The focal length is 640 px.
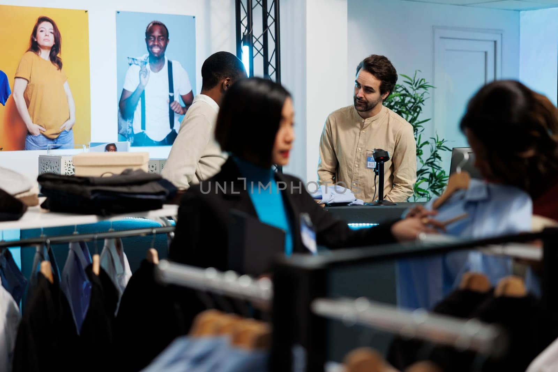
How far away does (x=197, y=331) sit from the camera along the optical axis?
118 centimetres

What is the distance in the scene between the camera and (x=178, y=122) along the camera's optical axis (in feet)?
20.8

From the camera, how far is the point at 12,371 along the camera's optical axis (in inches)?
73.4

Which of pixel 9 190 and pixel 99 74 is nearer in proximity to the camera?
pixel 9 190

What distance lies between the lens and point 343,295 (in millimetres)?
2932

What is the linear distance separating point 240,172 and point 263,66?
169 inches

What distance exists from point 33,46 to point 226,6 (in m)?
1.88

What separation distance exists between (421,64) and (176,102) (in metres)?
3.00

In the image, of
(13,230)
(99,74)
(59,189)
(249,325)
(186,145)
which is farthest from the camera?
(99,74)

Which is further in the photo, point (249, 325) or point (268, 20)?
point (268, 20)

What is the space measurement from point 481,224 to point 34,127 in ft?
16.4

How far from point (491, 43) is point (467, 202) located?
724 cm

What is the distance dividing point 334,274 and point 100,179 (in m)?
1.20

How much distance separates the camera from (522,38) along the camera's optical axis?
27.6 feet

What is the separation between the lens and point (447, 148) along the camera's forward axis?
668 cm

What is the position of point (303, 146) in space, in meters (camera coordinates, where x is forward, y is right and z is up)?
(6.18, 0.23, 0.38)

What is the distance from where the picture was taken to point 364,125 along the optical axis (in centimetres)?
394

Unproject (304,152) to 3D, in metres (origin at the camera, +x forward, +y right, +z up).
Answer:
(6.17, 0.24, 0.33)

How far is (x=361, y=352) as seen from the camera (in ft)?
3.18

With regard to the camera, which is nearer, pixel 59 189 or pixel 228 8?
pixel 59 189

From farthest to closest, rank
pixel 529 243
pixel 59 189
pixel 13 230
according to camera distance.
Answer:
pixel 13 230 → pixel 59 189 → pixel 529 243

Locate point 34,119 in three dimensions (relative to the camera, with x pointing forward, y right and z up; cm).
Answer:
(569, -218, 60)

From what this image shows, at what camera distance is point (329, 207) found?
3.06 m
